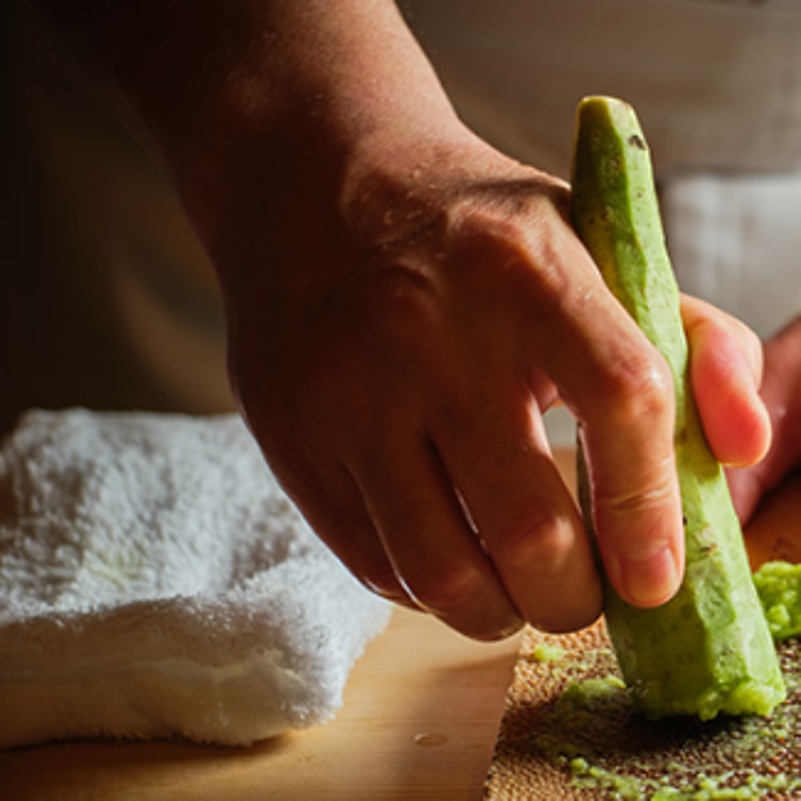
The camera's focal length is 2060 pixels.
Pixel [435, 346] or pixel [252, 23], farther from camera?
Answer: pixel [252, 23]
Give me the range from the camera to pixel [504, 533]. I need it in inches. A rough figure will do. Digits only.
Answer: 18
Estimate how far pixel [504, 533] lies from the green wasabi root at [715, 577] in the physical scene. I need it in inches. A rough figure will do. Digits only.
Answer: 2
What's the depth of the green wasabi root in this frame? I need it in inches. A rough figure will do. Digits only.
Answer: 19
